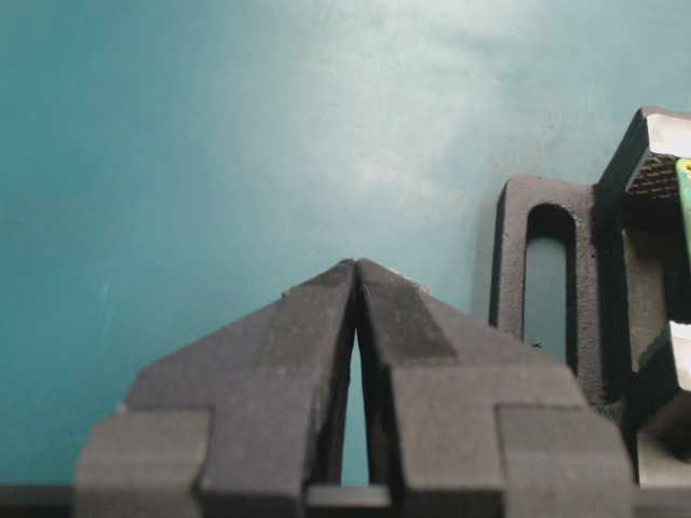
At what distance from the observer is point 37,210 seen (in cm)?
24.3

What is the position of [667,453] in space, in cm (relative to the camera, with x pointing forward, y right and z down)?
(17.3, 8.5, 5.0)

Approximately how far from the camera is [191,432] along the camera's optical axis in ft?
0.23

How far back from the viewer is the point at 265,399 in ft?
0.25

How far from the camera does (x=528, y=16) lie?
0.33 metres

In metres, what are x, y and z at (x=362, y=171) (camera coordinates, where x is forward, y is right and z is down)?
(0.263, 0.011, -0.032)

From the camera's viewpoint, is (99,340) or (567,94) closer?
(99,340)

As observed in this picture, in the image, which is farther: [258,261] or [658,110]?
[258,261]

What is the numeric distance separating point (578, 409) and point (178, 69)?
25.5cm

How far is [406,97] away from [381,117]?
1.7 cm

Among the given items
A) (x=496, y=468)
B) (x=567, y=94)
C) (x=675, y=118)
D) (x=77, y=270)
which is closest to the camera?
(x=496, y=468)

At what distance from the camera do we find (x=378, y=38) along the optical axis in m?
0.31

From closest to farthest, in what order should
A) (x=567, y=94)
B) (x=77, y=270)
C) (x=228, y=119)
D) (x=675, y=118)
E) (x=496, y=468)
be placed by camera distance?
1. (x=496, y=468)
2. (x=675, y=118)
3. (x=77, y=270)
4. (x=228, y=119)
5. (x=567, y=94)

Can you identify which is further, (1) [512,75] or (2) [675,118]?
(1) [512,75]

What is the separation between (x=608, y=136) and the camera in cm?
28.2

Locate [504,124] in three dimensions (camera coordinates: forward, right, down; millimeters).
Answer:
(282, 70, -54)

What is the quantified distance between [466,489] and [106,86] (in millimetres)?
259

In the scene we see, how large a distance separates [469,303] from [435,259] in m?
0.02

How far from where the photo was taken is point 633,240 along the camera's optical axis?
0.21 metres

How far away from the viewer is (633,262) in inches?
8.06

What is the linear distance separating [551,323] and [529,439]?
0.553 ft

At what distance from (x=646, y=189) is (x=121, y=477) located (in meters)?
0.19

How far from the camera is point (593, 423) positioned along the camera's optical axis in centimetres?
7.1
